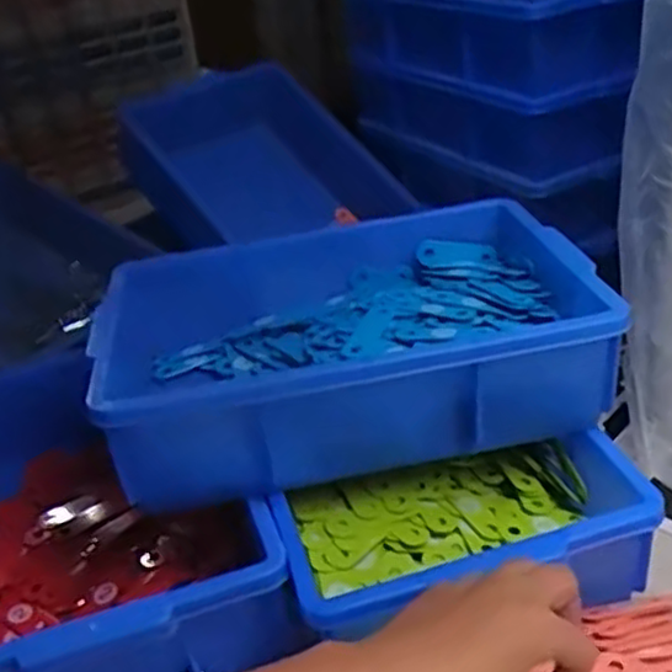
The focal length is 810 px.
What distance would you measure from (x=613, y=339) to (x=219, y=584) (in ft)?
1.005

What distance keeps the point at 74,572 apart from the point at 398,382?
32.3cm

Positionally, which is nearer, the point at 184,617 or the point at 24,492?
the point at 184,617

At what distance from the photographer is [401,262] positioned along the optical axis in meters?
0.760

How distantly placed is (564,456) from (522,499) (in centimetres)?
5.0

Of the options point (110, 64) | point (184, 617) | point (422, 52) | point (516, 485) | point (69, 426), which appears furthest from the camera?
point (110, 64)

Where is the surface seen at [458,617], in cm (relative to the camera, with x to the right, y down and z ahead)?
(6.2, 14.3, 40.6)

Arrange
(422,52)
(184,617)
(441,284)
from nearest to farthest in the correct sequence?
1. (184,617)
2. (441,284)
3. (422,52)

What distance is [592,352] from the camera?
1.812ft

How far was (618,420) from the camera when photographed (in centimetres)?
75.7

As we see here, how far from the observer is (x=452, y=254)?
75.9 cm

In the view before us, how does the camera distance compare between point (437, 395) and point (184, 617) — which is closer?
point (184, 617)

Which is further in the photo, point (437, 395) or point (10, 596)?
point (10, 596)

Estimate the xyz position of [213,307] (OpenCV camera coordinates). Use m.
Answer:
(-0.114, -0.027, 0.754)

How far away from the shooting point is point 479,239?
2.478ft

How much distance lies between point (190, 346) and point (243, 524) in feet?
0.572

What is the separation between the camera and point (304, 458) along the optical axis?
0.562 meters

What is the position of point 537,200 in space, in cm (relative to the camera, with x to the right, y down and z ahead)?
(20.3, -13.7, 81.5)

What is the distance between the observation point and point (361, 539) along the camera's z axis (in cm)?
58.4

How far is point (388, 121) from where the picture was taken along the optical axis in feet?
3.196

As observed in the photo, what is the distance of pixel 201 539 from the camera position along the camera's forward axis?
68.5 cm

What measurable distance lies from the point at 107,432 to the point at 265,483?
0.116 m

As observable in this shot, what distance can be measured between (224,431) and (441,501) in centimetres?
18.9
